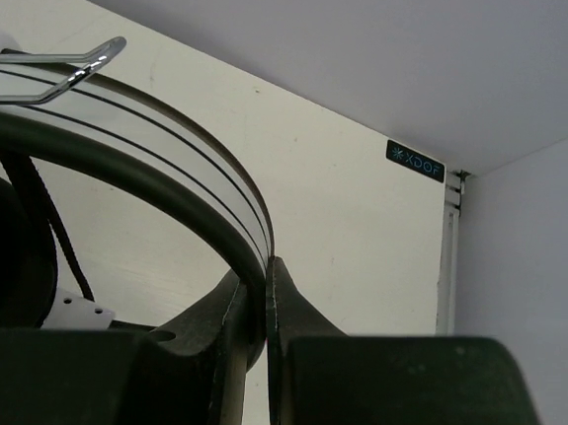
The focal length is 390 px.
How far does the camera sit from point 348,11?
0.414m

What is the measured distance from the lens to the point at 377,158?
567mm

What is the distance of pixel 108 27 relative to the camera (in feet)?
1.516

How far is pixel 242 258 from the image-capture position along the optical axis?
0.109 m

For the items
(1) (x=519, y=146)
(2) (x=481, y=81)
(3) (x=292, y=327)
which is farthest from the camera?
(1) (x=519, y=146)

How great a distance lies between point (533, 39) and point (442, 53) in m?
0.087

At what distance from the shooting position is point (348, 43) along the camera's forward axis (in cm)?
45.4

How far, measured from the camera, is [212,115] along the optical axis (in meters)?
0.483

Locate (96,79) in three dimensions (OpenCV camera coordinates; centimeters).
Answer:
(-5.1, -3.6, 10.5)

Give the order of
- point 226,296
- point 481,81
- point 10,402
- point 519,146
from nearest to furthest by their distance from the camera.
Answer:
point 10,402 → point 226,296 → point 481,81 → point 519,146

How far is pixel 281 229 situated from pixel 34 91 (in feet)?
1.276

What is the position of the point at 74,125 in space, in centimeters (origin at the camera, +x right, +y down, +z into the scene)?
(-5.0, -2.1, 9.1)

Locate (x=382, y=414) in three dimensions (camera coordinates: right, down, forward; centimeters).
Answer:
(0.8, 1.6, 3.0)

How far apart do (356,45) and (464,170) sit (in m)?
0.300

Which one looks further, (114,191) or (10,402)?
(114,191)

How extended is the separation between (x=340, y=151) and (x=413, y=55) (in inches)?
5.96

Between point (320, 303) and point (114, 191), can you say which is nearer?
point (114, 191)

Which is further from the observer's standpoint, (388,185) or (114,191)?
(388,185)

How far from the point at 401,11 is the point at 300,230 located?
0.865 feet

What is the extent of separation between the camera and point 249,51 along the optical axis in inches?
19.59

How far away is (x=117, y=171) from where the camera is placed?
0.089 meters

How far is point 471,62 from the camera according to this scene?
0.440 meters

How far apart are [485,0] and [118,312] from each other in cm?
46.9
